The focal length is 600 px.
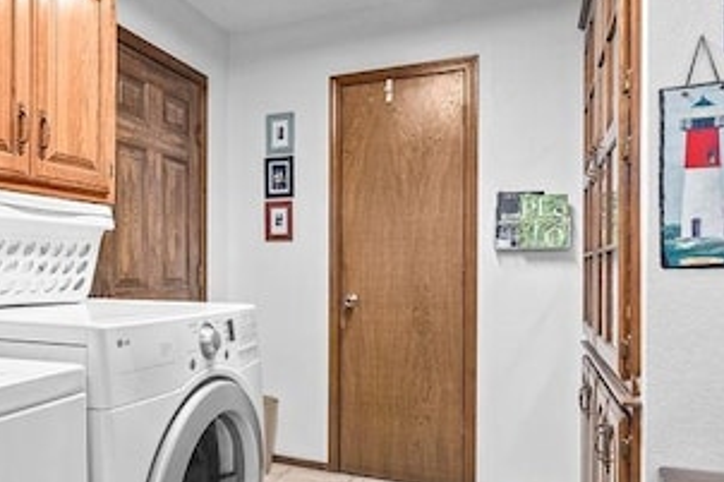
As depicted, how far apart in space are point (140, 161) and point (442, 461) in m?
2.12

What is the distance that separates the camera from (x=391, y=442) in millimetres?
3199

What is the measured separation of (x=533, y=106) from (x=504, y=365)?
4.09 ft

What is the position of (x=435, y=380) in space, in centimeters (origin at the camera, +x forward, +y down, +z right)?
(318, 72, 34)

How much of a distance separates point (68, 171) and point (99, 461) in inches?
43.1

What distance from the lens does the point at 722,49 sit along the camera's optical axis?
1522 mm

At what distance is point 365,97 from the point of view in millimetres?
3327

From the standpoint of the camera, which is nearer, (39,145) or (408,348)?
(39,145)

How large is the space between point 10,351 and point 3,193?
0.54 meters

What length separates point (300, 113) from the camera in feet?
11.2

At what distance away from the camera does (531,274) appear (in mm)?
3056

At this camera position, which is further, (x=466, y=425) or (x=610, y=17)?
(x=466, y=425)

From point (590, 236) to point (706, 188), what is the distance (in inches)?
43.6

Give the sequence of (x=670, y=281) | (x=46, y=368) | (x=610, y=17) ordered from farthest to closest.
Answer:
(x=610, y=17) > (x=670, y=281) > (x=46, y=368)

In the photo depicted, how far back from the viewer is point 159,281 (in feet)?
9.31

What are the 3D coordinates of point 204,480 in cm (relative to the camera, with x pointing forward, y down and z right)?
(147, 62, -41)

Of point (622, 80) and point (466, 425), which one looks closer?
point (622, 80)

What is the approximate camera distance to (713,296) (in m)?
1.51

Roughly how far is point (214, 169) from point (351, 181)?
79cm

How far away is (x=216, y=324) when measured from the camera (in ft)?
4.67

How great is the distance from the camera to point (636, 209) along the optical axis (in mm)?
1636

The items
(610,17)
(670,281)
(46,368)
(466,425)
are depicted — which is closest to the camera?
(46,368)

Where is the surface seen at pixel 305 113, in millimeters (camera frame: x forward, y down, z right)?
(3416, -712, -353)
